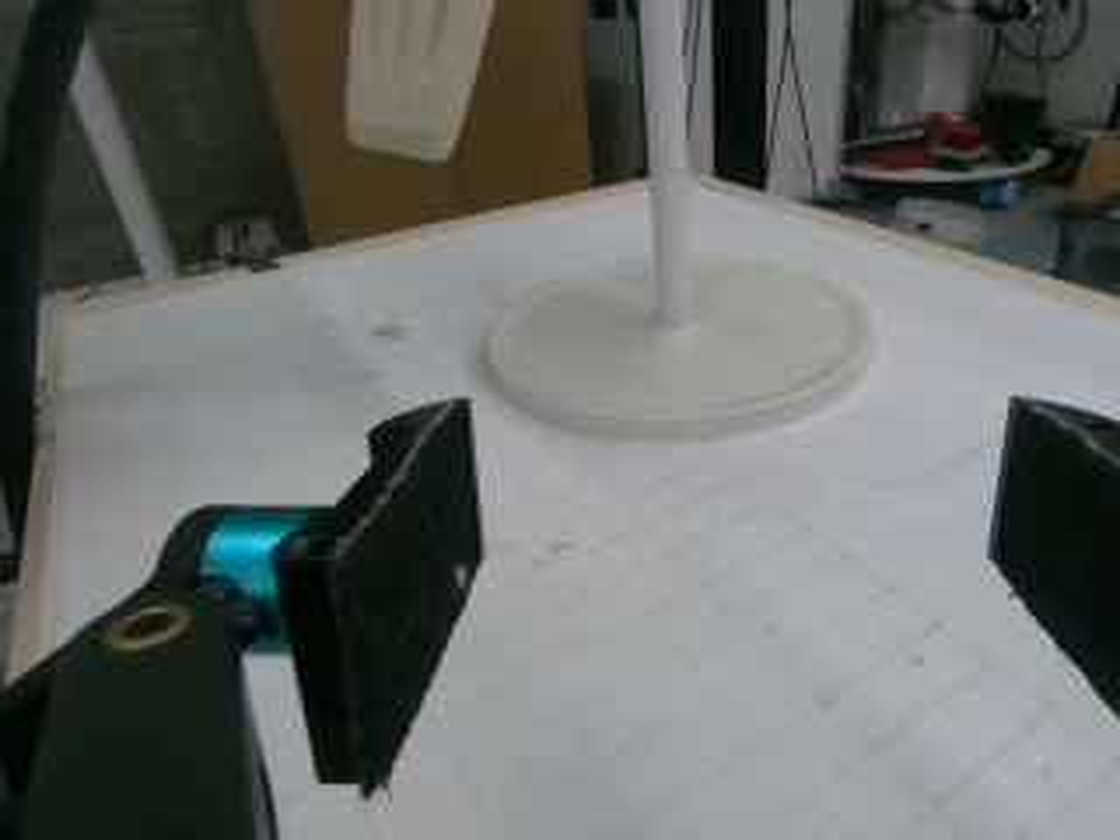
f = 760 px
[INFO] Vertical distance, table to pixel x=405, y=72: 0.157 metres
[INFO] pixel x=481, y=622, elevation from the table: 0.000 metres
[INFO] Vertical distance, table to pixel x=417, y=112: 0.146 metres
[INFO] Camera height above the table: 0.181 metres
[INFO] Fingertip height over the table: 0.117 metres
